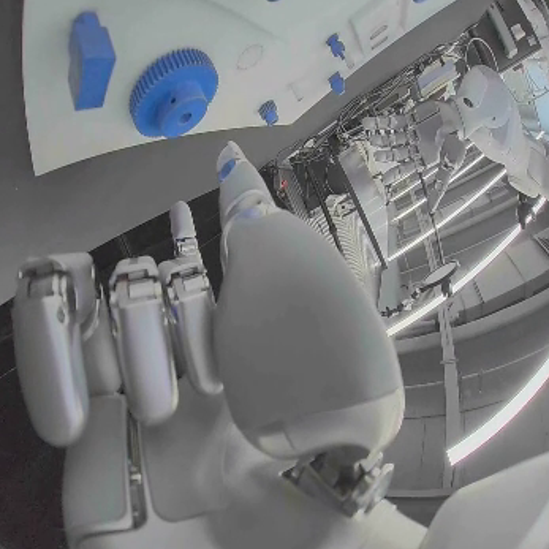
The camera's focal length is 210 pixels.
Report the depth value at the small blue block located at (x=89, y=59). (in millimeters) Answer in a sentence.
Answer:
In camera coordinates, the small blue block located at (x=89, y=59) has a depth of 34 millimeters.
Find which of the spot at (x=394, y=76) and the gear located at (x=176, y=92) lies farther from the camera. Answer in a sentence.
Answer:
Out of the spot at (x=394, y=76) and the gear located at (x=176, y=92), the one further from the camera is the spot at (x=394, y=76).
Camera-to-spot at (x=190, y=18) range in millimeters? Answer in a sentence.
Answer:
Relative to the camera, the spot at (x=190, y=18) sits at a depth of 66 millimeters.
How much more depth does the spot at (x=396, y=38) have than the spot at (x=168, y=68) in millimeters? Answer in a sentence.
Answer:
The difference in camera distance, the spot at (x=396, y=38) minus the spot at (x=168, y=68), is 127 millimeters.
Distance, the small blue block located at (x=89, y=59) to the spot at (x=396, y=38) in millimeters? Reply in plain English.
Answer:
Straight-line distance, the small blue block located at (x=89, y=59) to the spot at (x=396, y=38): 368 millimeters.
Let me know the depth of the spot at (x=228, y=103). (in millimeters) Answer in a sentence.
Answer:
The range from the camera to the spot at (x=228, y=103) is 167 millimeters.
